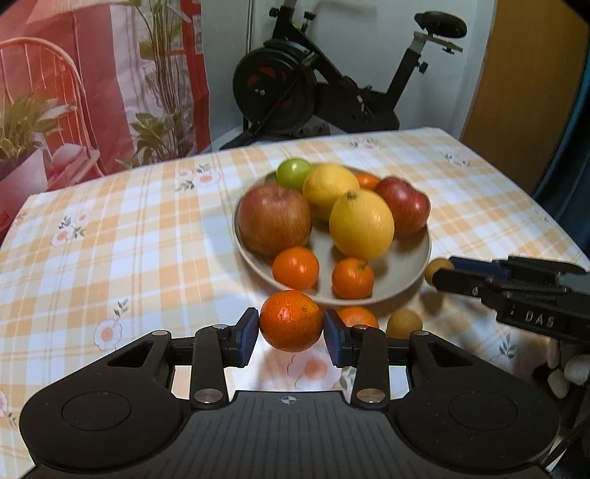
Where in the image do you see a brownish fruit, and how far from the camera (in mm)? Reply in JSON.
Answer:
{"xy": [404, 324], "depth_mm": 175}

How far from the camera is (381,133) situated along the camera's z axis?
47.5 cm

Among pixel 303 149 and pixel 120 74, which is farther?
pixel 120 74

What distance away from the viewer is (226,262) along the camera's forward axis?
0.254 metres

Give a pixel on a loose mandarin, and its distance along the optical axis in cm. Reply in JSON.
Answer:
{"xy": [357, 315], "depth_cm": 18.8}

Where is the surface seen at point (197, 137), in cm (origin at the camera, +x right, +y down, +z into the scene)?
(-32.7, -39.7, 88.9)

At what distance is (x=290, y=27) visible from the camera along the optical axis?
92.2 centimetres

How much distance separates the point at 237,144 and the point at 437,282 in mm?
1328

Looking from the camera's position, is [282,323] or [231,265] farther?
[231,265]

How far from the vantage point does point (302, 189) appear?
28.0 centimetres

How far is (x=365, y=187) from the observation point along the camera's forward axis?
290mm

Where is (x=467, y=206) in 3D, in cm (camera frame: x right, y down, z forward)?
(25.3, -6.1, 33.0)

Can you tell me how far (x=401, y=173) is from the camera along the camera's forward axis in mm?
373

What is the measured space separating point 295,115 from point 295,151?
0.972 m

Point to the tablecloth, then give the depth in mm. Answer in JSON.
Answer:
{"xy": [122, 235], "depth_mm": 272}

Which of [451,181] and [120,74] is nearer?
[451,181]

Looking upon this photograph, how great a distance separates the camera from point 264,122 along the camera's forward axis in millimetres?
1322

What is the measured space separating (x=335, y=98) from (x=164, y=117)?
2.497ft

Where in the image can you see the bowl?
[401, 280]

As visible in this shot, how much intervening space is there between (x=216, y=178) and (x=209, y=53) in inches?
46.64

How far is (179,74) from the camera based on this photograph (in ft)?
2.198
